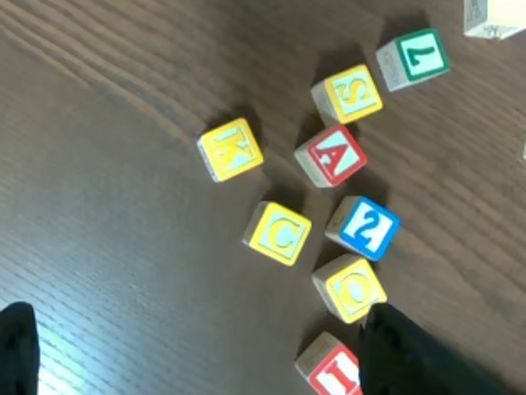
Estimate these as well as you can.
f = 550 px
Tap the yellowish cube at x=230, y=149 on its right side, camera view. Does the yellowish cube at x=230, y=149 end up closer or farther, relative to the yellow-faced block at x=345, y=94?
farther

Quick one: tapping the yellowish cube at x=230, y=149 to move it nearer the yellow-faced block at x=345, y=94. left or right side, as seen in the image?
left

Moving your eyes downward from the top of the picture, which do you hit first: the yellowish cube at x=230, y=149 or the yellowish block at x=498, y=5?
the yellowish block

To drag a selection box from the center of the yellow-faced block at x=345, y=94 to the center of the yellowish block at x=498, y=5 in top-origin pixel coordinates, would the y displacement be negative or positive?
negative

